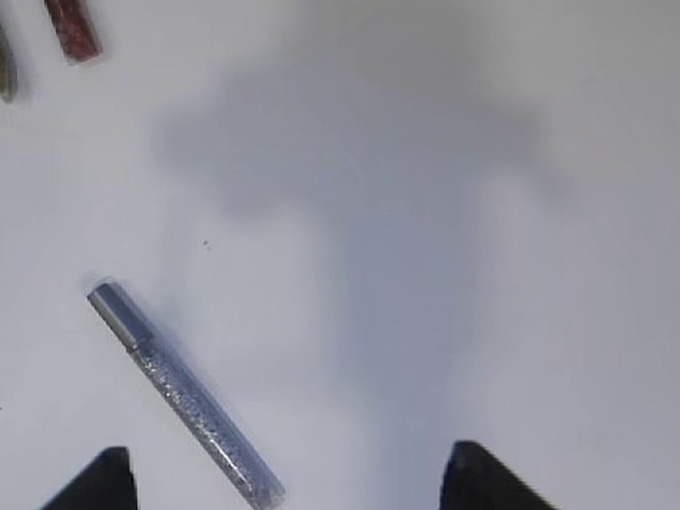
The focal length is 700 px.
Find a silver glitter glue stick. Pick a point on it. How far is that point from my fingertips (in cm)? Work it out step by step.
Where the fingertips would meet: pixel (285, 465), depth ≈ 12.1 cm
Silver glitter glue stick: pixel (189, 400), depth ≈ 31.8 cm
Ahead = object depth - fingertip depth = 31.8 - 12.1 = 19.7 cm
Right of the fingertips ≈ -4.5 cm
Down from the fingertips ≈ 1.2 cm
Distance = sqrt(ahead^2 + right^2 + down^2) = sqrt(19.7^2 + (-4.5)^2 + 1.2^2) = 20.2 cm
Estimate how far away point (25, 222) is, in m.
0.32
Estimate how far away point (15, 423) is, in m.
0.33
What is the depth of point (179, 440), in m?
0.33
